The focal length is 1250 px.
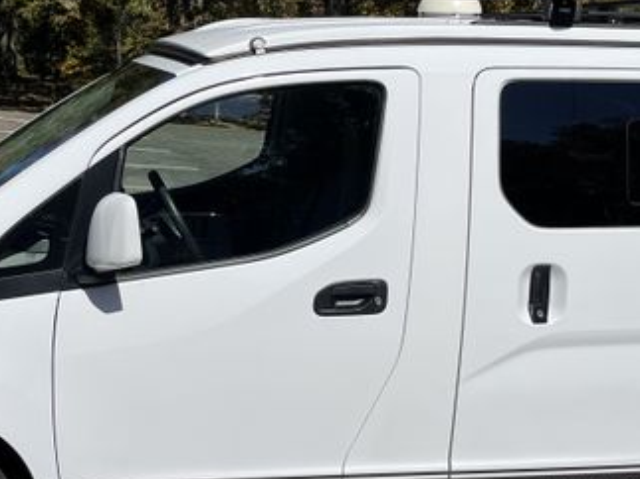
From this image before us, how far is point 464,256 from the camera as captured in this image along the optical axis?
4.13 meters

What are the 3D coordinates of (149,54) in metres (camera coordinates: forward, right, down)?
(4.82, -0.66, -0.71)

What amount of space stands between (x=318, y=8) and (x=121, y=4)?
4.62 m

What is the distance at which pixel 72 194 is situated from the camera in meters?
3.94

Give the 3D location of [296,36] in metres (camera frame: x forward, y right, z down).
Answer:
(4.23, -0.08, -0.68)

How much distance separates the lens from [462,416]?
4232mm

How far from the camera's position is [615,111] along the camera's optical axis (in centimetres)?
435

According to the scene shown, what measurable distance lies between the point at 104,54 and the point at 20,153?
126ft

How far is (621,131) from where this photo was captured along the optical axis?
4.33 meters

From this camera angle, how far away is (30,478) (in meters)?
3.94

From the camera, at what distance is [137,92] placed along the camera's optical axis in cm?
421

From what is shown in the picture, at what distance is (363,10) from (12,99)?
471 inches

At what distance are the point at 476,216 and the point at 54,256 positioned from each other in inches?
54.2

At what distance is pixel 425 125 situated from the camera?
4.12m

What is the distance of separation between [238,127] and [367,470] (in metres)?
1.25

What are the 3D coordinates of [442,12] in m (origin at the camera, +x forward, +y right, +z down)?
(4.60, 0.44, -0.81)

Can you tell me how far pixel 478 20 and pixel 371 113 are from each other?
2.10 feet

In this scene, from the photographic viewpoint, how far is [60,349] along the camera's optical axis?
382cm
